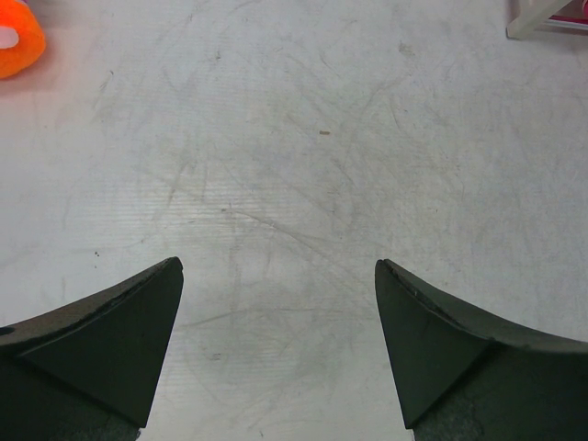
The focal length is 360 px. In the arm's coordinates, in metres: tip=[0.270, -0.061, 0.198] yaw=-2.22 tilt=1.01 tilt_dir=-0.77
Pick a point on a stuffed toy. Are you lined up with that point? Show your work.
Stuffed toy: pixel (21, 32)
Going straight down, the gripper lands at: (250, 266)
Gap right in the image ~ -0.180 m
Gap up in the image ~ 0.172 m
Image right, in the arm's axes = (cos(yaw), sin(yaw)) = (cos(-2.22), sin(-2.22)) = (-0.605, -0.797)
Image up, in the arm's axes = (-sin(yaw), cos(yaw)) = (0.797, -0.605)
Move = gap right * image right + gap up * image up = -0.180 * (-0.605, -0.797) + 0.172 * (0.797, -0.605) = (0.246, 0.039) m
Target = tip + move = (0.270, -0.061) + (0.246, 0.039) = (0.516, -0.022) m
Length of the move = sqrt(0.246**2 + 0.039**2) = 0.249 m
Lined up (within 0.02 m)? 0.249 >= 0.02, so no
